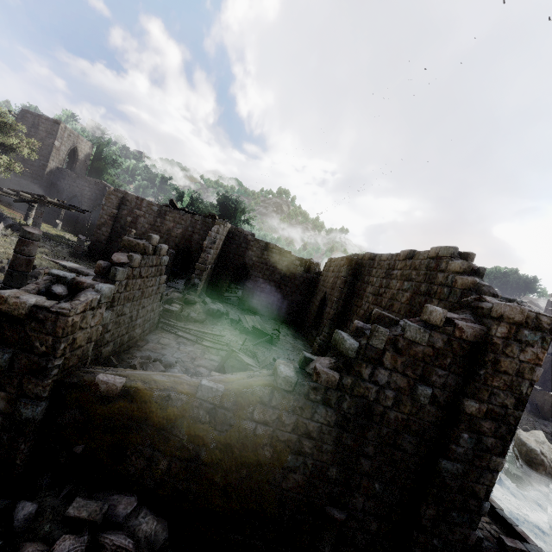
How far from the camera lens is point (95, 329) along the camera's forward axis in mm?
6465

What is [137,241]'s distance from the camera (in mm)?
8555

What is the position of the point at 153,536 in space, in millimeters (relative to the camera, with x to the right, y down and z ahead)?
(-2394, 5101, 5414)

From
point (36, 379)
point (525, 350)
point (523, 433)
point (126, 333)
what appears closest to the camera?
point (36, 379)

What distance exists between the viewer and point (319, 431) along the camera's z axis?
6203 mm

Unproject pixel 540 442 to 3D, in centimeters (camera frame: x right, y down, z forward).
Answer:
(2134, 1340, 2228)

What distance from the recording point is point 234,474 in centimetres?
606

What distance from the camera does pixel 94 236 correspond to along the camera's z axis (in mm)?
24188

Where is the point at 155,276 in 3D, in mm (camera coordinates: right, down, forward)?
(-4618, 17, 10594)

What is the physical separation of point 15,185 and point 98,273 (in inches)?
1282

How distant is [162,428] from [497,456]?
736cm

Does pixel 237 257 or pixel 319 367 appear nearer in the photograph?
pixel 319 367

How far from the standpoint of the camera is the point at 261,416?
609 cm

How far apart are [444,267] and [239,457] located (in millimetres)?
7766

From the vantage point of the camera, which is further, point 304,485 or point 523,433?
point 523,433

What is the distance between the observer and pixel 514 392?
6.01 meters

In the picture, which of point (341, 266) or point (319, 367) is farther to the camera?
point (341, 266)

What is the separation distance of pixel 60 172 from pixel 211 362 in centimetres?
3197

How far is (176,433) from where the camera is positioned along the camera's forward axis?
5984mm

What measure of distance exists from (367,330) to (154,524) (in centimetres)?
593

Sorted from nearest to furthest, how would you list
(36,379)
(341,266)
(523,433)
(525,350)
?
(36,379) < (525,350) < (341,266) < (523,433)

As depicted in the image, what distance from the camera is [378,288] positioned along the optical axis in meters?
12.5

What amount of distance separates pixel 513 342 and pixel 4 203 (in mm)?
40586
